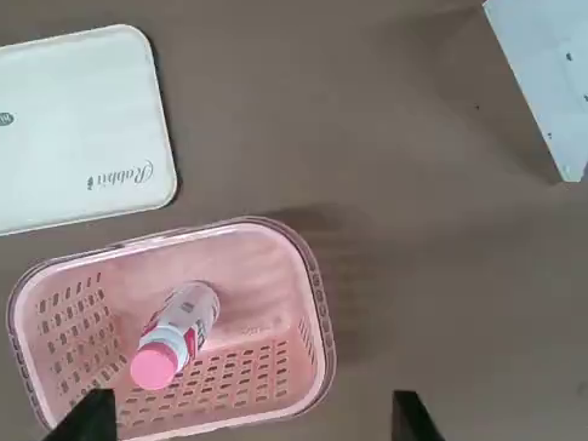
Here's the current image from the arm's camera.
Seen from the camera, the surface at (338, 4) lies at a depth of 57.0 cm.
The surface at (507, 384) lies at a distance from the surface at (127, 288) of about 51.8 cm.
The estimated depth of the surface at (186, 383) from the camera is 54.2 cm.
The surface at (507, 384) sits 62.2 cm from the camera.
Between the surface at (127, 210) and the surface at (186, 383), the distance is 22.6 cm.
